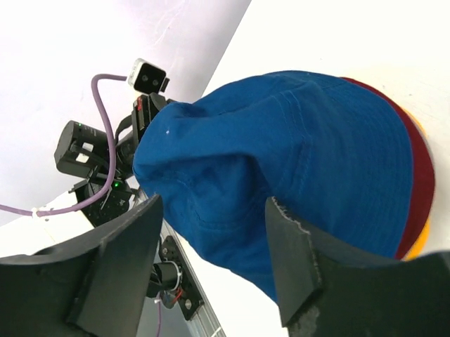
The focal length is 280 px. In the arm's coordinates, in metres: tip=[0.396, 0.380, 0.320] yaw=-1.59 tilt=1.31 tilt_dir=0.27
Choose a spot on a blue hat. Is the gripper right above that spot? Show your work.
Blue hat: at (295, 140)
Going straight down, the gripper lands at: (247, 209)
Error right in the picture ≈ 0.037 m
Error up in the picture ≈ 0.034 m
Picture right, in the arm's axes = (cos(yaw), sin(yaw)) = (cos(-1.59), sin(-1.59)) = (-0.019, -1.000)
Picture up, in the arm's axes = (-sin(yaw), cos(yaw)) = (1.000, -0.019)
Move = error right · picture right + error up · picture up = 0.037 · (-0.019, -1.000) + 0.034 · (1.000, -0.019) = (0.033, -0.038) m
Goal = tip + move = (0.396, 0.380) + (0.033, -0.038) = (0.429, 0.342) m
Distance to move = √(0.033² + (-0.038)²) = 0.050 m
Lined up (within 0.02 m)? 0.050 ≥ 0.02, so no
